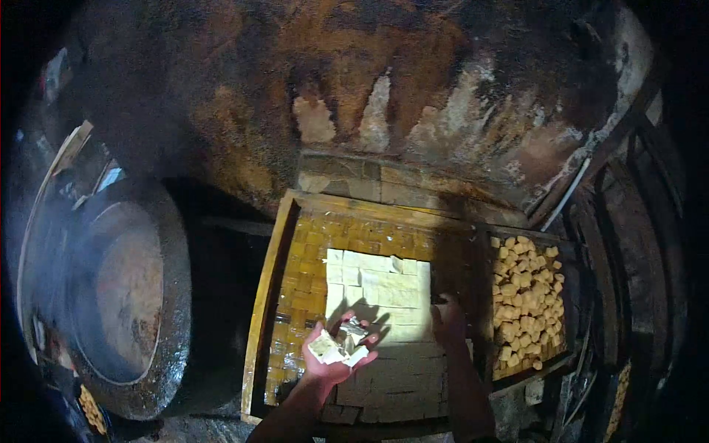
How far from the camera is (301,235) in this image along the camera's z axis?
58.8 centimetres

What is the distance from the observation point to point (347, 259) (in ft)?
1.833

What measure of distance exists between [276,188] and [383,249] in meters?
0.752

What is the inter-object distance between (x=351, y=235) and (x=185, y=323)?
0.589 metres

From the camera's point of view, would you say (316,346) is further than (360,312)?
No

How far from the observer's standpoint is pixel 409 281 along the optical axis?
1.837 ft

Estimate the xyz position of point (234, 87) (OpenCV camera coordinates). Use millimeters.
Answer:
(-435, -491, 621)

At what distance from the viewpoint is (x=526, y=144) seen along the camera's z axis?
0.753 m

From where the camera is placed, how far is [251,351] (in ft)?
1.297

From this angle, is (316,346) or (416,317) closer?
(316,346)

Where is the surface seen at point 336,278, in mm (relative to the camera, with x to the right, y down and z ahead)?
(-46, 128, 528)

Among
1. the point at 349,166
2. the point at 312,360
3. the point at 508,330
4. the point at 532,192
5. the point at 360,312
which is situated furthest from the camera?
the point at 532,192

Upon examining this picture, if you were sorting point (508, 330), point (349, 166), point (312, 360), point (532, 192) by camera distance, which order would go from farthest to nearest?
point (532, 192), point (349, 166), point (508, 330), point (312, 360)

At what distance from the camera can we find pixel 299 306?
0.505 metres

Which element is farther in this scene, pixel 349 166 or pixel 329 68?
pixel 349 166

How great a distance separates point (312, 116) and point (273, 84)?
192 mm

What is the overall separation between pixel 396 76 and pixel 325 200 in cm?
45.2

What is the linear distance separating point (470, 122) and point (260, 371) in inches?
39.78

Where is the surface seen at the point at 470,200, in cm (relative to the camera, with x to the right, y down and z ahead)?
(50.5, -10.8, 91.1)

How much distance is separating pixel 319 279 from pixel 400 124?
0.603m

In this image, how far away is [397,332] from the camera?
19.75 inches

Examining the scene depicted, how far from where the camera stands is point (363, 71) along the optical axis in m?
0.590

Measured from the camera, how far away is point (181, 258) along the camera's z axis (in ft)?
1.892
